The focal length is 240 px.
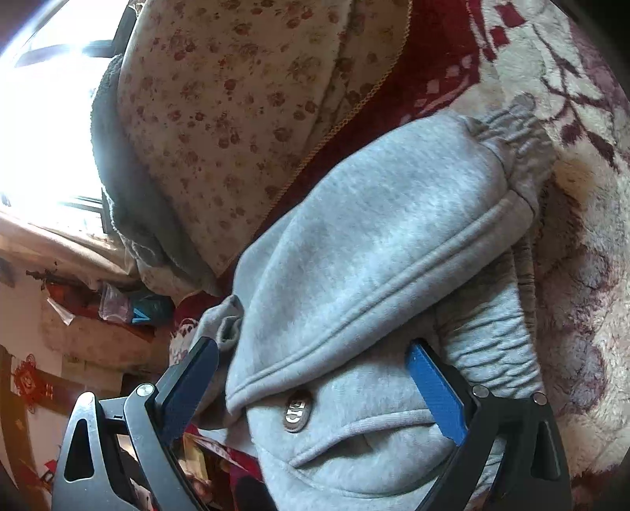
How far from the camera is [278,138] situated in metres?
0.348

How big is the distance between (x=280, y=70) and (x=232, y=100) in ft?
0.351

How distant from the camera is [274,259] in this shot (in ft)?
0.596

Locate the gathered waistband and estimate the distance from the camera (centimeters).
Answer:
(490, 334), 7.5 centimeters

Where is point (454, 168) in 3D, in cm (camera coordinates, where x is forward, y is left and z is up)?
(8.1, -5.9, 4.2)

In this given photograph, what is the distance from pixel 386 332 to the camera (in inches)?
4.19

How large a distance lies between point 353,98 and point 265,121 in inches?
5.83

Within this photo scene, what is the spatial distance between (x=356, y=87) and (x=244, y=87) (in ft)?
0.613

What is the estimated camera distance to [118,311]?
3.022 ft

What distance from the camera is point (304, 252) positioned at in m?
0.158

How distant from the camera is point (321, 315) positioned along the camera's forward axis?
0.138 meters

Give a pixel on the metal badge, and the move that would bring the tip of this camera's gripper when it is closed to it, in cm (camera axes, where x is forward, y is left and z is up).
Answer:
(297, 409), offset (2.9, 1.1, -6.6)

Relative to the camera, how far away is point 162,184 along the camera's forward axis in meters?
0.500

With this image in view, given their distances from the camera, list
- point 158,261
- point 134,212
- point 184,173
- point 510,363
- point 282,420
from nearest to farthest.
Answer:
1. point 510,363
2. point 282,420
3. point 184,173
4. point 134,212
5. point 158,261

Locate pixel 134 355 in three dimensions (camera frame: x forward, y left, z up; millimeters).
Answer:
(1371, 1318, -637)

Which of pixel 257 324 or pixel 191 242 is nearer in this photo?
pixel 257 324

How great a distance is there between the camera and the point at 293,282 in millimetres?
165

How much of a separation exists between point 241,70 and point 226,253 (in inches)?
16.80
